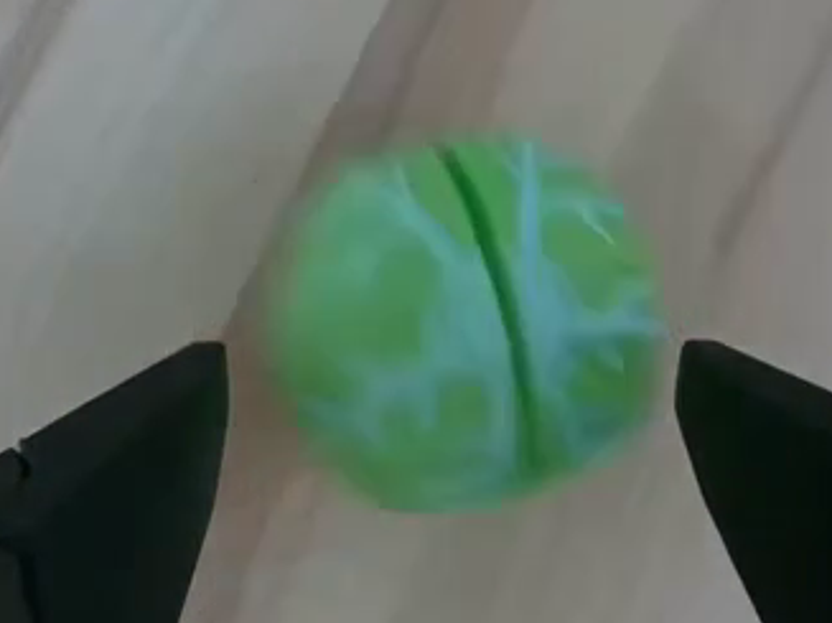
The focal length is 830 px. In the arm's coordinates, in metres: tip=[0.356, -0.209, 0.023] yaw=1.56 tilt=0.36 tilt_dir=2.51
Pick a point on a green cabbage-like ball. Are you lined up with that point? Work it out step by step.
Green cabbage-like ball: at (461, 316)
Spot straight below the gripper: (461, 385)
Gap right in the picture ≈ -0.005 m
Gap up in the picture ≈ 0.011 m
Picture right, in the arm's axes = (cos(yaw), sin(yaw)) = (cos(1.56), sin(1.56)) = (0.011, 1.000)
Picture up, in the arm's axes = (-sin(yaw), cos(yaw)) = (-1.000, 0.011)
Move = gap right * picture right + gap up * picture up = -0.005 * (0.011, 1.000) + 0.011 * (-1.000, 0.011) = (-0.011, -0.005) m
New position = tip + move = (0.356, -0.209) + (-0.011, -0.005) = (0.345, -0.214) m
Length of the move = sqrt((-0.011)^2 + (-0.005)^2) = 0.012 m
Lined up (within 0.02 m)? 0.012 < 0.02, so yes
